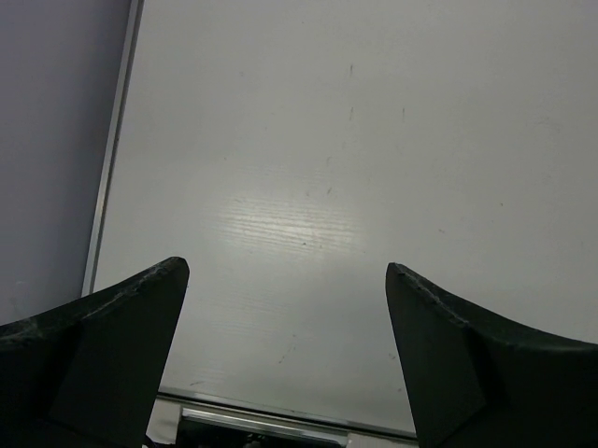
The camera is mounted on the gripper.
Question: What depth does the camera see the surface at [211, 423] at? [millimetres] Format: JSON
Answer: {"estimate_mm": 442}

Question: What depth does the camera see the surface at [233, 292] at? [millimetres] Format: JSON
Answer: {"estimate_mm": 458}

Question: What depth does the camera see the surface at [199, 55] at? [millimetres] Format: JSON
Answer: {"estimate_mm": 489}

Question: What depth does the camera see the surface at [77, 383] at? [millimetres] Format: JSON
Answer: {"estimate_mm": 79}

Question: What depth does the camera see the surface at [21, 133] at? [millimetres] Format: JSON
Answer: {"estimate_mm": 413}

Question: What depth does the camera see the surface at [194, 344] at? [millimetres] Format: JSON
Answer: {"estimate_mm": 457}

